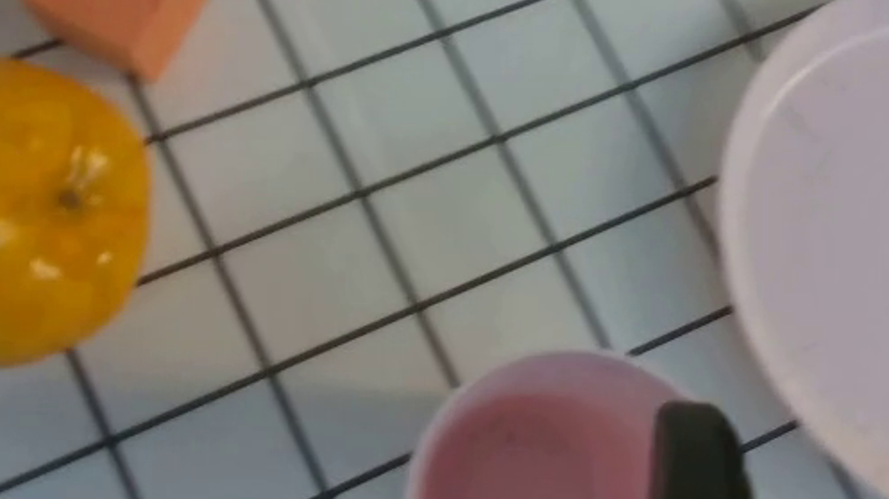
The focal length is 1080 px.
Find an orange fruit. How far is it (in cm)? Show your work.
Position in the image: (36, 170)
Opposite edges: (36, 67), (36, 358)
Size in the image = 358 − 67 = 291 px
Actual size ≈ 7.6 cm
Distance from the camera = focal length × actual size ÷ size in the image = 1080 × 7.6 ÷ 291 = 28.2 cm
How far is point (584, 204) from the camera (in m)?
0.362
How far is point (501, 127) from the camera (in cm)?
36.5
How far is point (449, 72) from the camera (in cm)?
36.8
